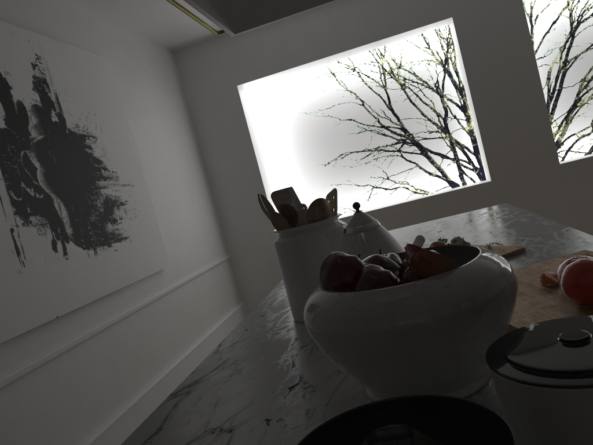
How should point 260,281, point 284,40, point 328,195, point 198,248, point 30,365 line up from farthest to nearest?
point 260,281, point 284,40, point 198,248, point 30,365, point 328,195

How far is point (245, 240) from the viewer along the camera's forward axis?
4339 mm

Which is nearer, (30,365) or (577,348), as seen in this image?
(577,348)

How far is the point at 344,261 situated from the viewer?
25.3 inches

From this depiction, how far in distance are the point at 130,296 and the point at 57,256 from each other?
2.02ft

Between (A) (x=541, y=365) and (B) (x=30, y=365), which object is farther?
(B) (x=30, y=365)

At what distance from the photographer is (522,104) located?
12.5ft

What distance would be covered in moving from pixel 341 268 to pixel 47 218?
198 cm

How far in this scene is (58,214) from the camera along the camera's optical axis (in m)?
2.33

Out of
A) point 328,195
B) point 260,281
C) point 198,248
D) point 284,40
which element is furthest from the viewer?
point 260,281

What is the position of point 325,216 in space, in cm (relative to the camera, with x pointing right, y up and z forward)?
(6, 1, 111)

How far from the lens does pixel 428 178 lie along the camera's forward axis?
4.38m

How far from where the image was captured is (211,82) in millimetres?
4235

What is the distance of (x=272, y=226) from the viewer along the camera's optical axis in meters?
4.28

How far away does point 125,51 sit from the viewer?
344 cm

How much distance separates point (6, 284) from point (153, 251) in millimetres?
1164

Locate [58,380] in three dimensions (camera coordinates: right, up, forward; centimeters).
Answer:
(-99, -66, 214)

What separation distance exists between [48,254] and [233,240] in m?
2.22

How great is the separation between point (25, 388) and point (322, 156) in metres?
3.12

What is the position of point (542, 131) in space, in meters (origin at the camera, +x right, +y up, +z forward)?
(1.82, 0.67, 3.80)

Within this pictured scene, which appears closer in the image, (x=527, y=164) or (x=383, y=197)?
(x=527, y=164)

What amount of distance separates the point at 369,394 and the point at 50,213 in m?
2.01

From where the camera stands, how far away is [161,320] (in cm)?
306
